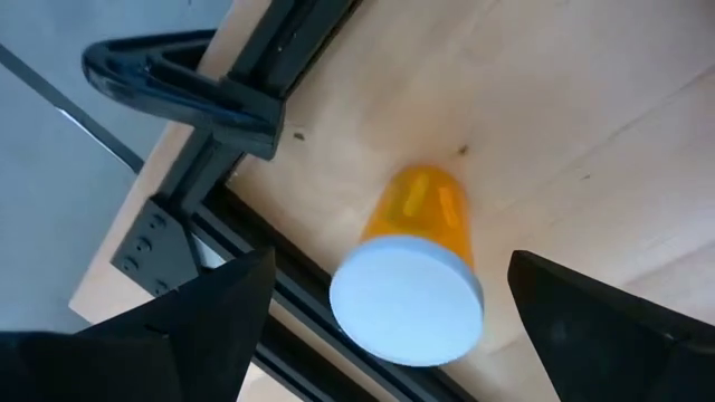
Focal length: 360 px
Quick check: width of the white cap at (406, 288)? 1.7in
